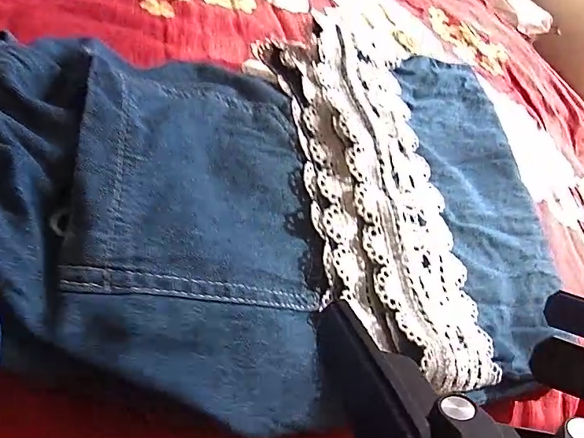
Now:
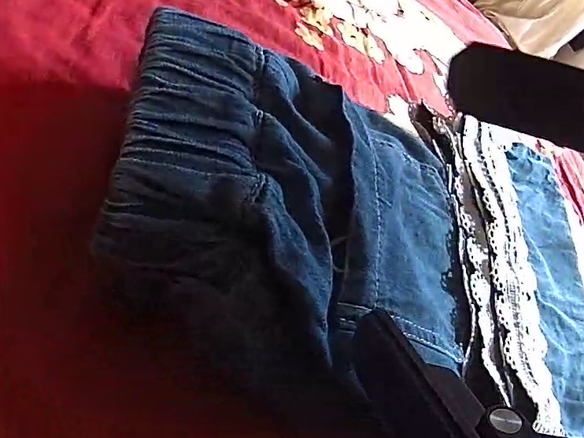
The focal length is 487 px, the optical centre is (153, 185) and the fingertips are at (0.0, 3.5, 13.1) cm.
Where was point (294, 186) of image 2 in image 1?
out of view
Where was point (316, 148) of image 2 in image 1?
[46, 123]
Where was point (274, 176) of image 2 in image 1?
out of view
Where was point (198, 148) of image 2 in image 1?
out of view
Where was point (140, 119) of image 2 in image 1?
out of view
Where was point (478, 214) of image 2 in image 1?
[338, 142]
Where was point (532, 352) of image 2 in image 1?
[436, 284]
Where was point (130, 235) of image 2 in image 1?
out of view
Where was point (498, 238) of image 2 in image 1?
[363, 163]
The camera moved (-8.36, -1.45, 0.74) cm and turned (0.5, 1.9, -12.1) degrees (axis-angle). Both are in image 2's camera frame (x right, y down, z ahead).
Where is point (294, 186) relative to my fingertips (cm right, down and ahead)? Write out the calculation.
Same point in image 1: out of view, so can't triangulate
Depth by eye ≈ 12.5 cm
Right of the camera = (x − centre x) × depth ÷ focal length = (294 − 153) × 12.5 ÷ 487 = 3.6 cm
Down from the camera = (y − centre y) × depth ÷ focal length = (186 − 185) × 12.5 ÷ 487 = 0.0 cm
Offset = (right, down, depth) − fingertips = (3.6, 0.0, 12.5) − (0.0, 3.5, 13.1) = (3.6, -3.5, -0.6) cm
Between the fingers? no
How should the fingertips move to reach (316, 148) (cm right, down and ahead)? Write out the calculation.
Same point in image 1: (46, 123)
Lens distortion: small
Without the rotation = (46, 123) rotated by (-0.5, -1.9, 12.1) degrees = (44, 104)
Disparity in x = 44 − 316 = -272 px
Pixels from centre = 44 − 153 = -109 px
Depth = (focal length × move right − pixels from centre × move ahead) ÷ disparity = (487 × (-8.36) − (-109) × 0.74) ÷ (-272) = (-4071.32 − (-80.66)) ÷ (-272) = -3990.66 ÷ (-272) = 14.7 cm
Right of the camera ≈ 5.1 cm
Down from the camera ≈ -1.2 cm
Offset = (right, down, depth) − fingertips = (5.1, -1.2, 14.7) − (0.0, 3.5, 13.1) = (5.1, -4.7, 1.6) cm
Between the fingers? no
